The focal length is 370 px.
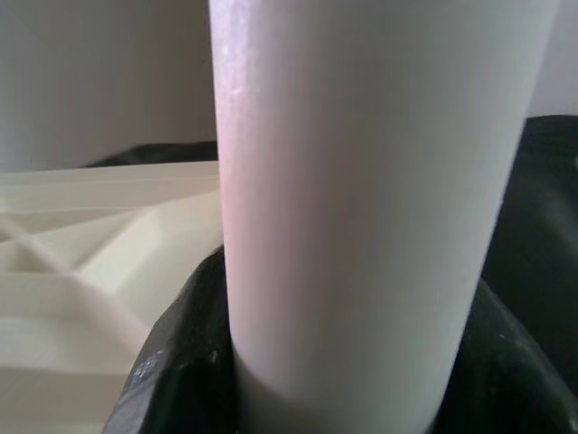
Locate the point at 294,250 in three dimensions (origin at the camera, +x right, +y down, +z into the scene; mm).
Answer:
(1, 5, 51)

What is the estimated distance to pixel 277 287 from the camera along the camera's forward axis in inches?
2.03

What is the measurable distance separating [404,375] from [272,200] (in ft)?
0.11

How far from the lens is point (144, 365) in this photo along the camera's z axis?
5.8 centimetres

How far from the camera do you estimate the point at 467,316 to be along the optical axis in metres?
0.06

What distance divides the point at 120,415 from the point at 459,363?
5.3 centimetres

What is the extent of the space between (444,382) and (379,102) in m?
0.05

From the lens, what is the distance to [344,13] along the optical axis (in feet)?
0.13

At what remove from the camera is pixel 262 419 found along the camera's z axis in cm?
6.0

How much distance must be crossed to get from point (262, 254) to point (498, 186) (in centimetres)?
3.6

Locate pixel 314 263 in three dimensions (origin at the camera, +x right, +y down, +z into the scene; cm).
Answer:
(0.4, 0.7, 5.0)

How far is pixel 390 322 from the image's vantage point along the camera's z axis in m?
0.05

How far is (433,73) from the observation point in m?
0.04

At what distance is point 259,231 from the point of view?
0.05 metres

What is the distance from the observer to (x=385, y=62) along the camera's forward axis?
42 mm

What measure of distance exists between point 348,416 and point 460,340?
2.1 centimetres

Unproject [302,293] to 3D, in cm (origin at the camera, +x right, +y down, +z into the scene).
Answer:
(0.2, 1.1, 5.1)
